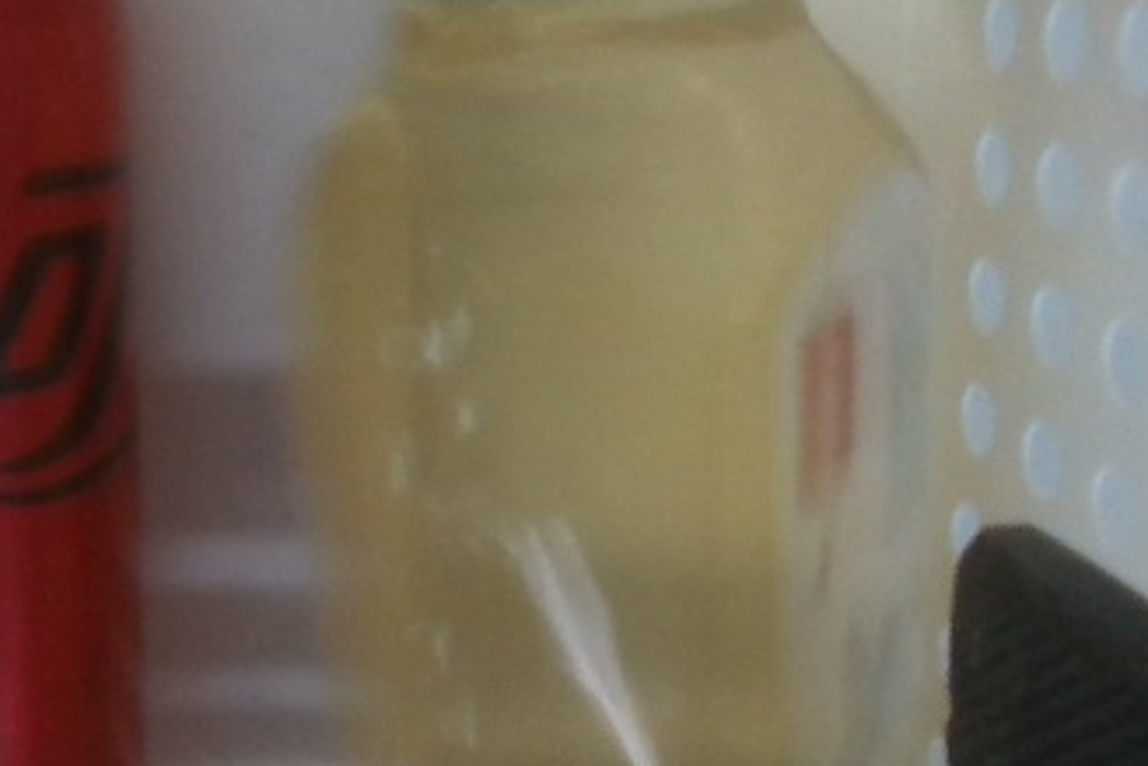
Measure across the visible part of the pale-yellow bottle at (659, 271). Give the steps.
Physical size ≈ 8.2 cm
Edges: (309, 271), (929, 271)
Apparent size = 929 - 309 = 620 px
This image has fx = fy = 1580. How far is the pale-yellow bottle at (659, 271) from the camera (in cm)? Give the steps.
Distance from the camera = focal length · physical size / apparent size = 1580 · 8.2 / 620 = 20.9 cm
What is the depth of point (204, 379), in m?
0.214
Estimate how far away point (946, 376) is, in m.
0.215
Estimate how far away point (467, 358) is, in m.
0.209
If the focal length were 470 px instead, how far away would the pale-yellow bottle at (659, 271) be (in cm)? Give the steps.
Distance from the camera = focal length · physical size / apparent size = 470 · 8.2 / 620 = 6.2 cm
